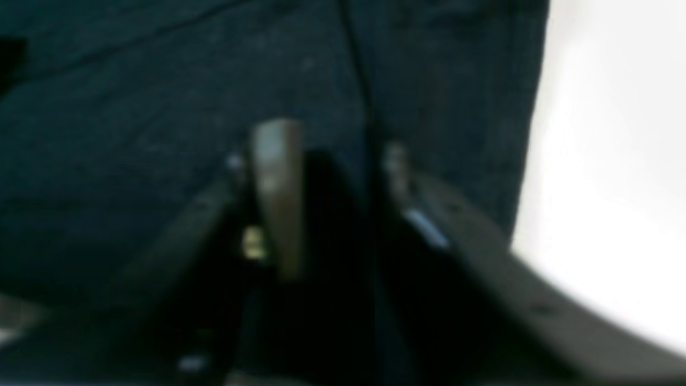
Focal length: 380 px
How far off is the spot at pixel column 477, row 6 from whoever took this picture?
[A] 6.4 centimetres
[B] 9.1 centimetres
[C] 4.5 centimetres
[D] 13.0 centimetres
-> [D] 13.0 centimetres
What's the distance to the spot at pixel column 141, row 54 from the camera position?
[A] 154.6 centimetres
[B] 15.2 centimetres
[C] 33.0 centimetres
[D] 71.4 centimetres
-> [B] 15.2 centimetres
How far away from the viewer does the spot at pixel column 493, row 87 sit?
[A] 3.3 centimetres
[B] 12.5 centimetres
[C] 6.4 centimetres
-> [B] 12.5 centimetres
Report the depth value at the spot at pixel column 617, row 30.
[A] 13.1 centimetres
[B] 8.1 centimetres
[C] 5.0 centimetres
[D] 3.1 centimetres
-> [A] 13.1 centimetres
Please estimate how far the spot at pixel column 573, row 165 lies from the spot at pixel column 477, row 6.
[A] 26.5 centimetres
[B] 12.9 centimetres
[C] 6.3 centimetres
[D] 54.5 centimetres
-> [C] 6.3 centimetres
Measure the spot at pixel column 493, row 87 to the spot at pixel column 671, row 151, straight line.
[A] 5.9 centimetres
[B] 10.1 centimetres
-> [A] 5.9 centimetres
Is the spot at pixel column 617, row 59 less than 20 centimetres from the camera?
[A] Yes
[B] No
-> [A] Yes
